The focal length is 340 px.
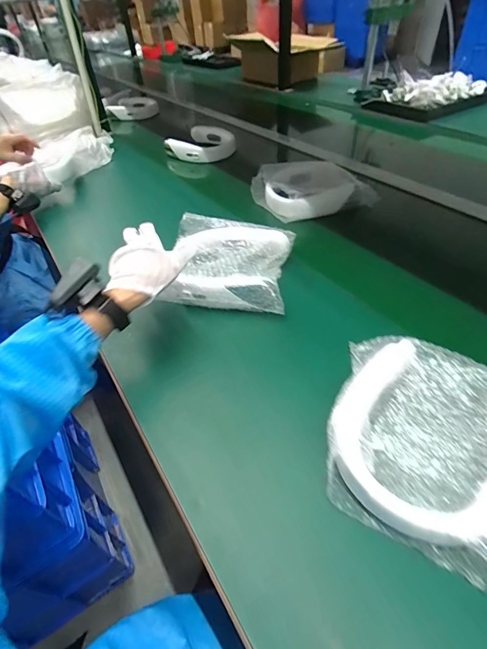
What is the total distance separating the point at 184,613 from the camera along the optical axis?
1.607 ft

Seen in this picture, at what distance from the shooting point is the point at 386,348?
0.433 m

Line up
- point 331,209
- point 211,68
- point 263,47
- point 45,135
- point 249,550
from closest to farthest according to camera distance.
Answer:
1. point 249,550
2. point 331,209
3. point 45,135
4. point 263,47
5. point 211,68

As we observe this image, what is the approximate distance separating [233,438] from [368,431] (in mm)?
328

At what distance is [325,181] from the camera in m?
0.868

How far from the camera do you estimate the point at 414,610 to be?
0.500m

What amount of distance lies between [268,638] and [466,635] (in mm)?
291

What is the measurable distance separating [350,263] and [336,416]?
421mm

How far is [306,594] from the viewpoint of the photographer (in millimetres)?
571

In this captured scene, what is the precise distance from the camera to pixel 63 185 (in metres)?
0.875

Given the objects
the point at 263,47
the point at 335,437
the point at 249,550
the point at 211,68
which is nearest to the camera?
the point at 335,437

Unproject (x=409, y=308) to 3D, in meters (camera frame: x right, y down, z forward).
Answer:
(0.310, -0.031, 0.643)

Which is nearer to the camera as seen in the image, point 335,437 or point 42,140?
point 335,437

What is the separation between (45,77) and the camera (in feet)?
3.355

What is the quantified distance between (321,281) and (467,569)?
0.428m

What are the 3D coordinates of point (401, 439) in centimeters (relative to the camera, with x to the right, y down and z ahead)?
(18.1, 13.2, 39.4)

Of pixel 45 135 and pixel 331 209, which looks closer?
pixel 331 209

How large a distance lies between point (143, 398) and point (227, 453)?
19.5 centimetres

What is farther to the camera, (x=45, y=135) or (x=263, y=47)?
(x=263, y=47)

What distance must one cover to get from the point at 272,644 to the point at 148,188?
1204mm

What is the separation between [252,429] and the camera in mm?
669

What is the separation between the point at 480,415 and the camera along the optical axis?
0.376 m

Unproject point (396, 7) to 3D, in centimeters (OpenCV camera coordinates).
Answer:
(49.7, -103.2, 111.9)
